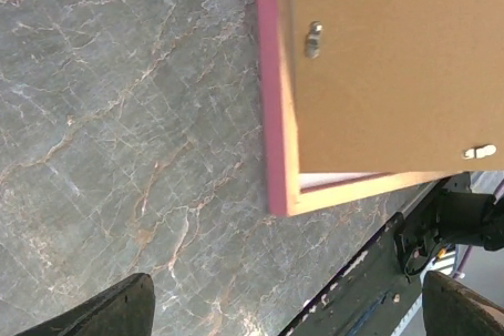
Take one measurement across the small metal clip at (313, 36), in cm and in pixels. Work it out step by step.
True size ≈ 2.3 cm
Edge pixels: (311, 58), (315, 22)
Size in pixels = √((315 - 311)² + (58 - 22)²) = 36 px
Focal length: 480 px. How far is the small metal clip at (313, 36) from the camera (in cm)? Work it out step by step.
Distance = focal length · true size / size in pixels = 480 · 2.3 / 36 = 30.7 cm
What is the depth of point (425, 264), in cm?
56.0
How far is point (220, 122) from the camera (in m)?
0.324
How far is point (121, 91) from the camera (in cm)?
26.7
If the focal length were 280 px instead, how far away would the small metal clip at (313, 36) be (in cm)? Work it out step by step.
Distance = focal length · true size / size in pixels = 280 · 2.3 / 36 = 17.9 cm
